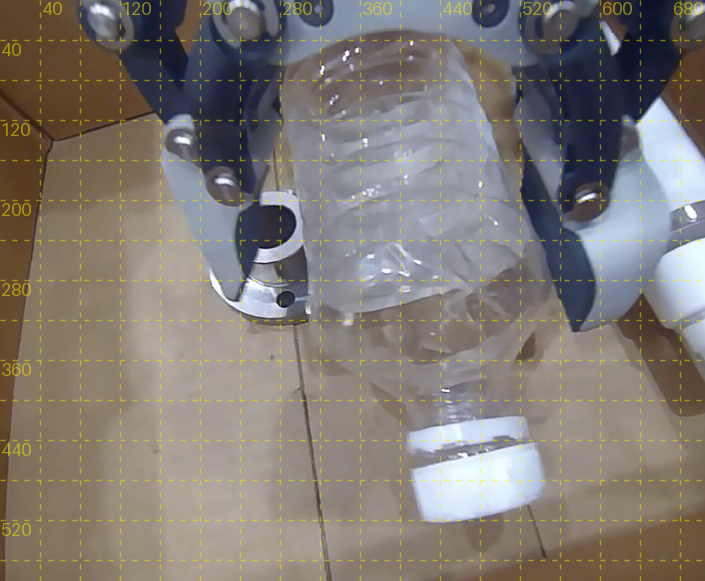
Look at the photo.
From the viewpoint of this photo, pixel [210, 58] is 0.071 m away.
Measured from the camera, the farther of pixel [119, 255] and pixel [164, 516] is pixel [119, 255].
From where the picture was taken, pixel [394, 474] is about 0.132 m away.
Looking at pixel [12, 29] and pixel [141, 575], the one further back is pixel [12, 29].
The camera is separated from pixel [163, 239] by 0.183 m.
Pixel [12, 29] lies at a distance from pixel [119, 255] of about 0.104 m.
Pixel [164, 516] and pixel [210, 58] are 0.136 m apart.
